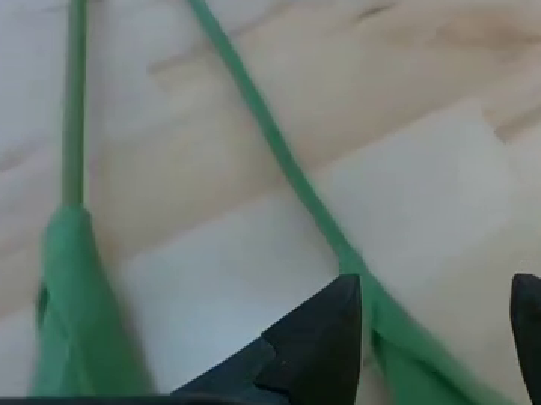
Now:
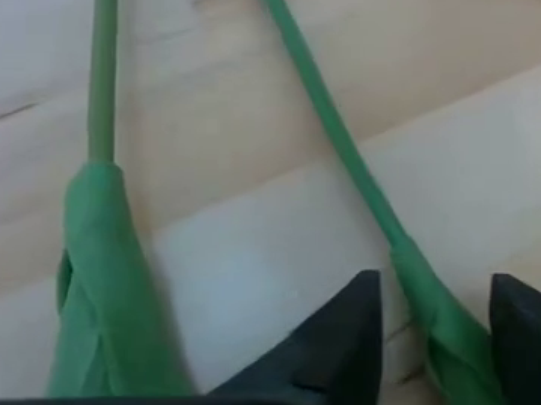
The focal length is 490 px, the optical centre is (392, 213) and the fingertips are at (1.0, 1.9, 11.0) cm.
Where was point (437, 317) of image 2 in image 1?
[378, 316]
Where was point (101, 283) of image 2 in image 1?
[73, 305]
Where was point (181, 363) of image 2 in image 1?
[145, 372]
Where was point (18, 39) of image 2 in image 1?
[2, 107]
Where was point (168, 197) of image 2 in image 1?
[132, 234]
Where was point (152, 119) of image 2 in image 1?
[120, 168]
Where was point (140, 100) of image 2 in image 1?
[110, 151]
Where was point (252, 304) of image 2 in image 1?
[211, 320]
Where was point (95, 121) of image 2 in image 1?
[69, 172]
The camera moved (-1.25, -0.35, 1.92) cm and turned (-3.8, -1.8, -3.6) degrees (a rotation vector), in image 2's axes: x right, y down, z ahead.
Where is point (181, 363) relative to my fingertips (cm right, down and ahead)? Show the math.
Match in image 1: (145, 372)
Lens distortion: small
Corrected for the turn = (145, 372) rotated by (3.8, 1.8, 3.6) degrees = (160, 320)
Parallax in y = 320 − 363 = -43 px
Pixels from centre = 320 − 213 = 107 px
Depth = (focal length × move down − pixels from centre × move ahead) ÷ parallax = (490 × (-0.35) − 107 × 1.92) ÷ (-43) = (-171.5 − 205.44) ÷ (-43) = -376.94 ÷ (-43) = 8.8 cm
Right of the camera = (x − centre x) × depth ÷ focal length = (181 − 392) × 8.8 ÷ 490 = -3.8 cm
Down from the camera = (y − centre y) × depth ÷ focal length = (363 − 213) × 8.8 ÷ 490 = 2.7 cm
Offset = (right, down, depth) − fingertips = (-3.8, 2.7, 8.8) − (1.0, 1.9, 11.0) = (-4.8, 0.8, -2.2) cm
Between the fingers? maybe
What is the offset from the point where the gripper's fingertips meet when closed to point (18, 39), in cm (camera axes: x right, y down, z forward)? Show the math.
Match in image 1: (2, 107)
Lens distortion: small
Corrected for the turn = (2, 107) rotated by (3.8, 1.8, 3.6) degrees = (28, 52)
Parallax in y = 52 − 39 = 13 px
Pixels from centre = 52 − 213 = -161 px
Depth = (focal length × move down − pixels from centre × move ahead) ÷ parallax = (490 × (-0.35) − (-161) × 1.92) ÷ 13 = (-171.5 − (-309.12)) ÷ 13 = 137.62 ÷ 13 = 10.6 cm
Right of the camera = (x − centre x) × depth ÷ focal length = (18 − 392) × 10.6 ÷ 490 = -8.1 cm
Down from the camera = (y − centre y) × depth ÷ focal length = (39 − 213) × 10.6 ÷ 490 = -3.8 cm
Offset = (right, down, depth) − fingertips = (-8.1, -3.8, 10.6) − (1.0, 1.9, 11.0) = (-9.1, -5.7, -0.4) cm
Between the fingers? no
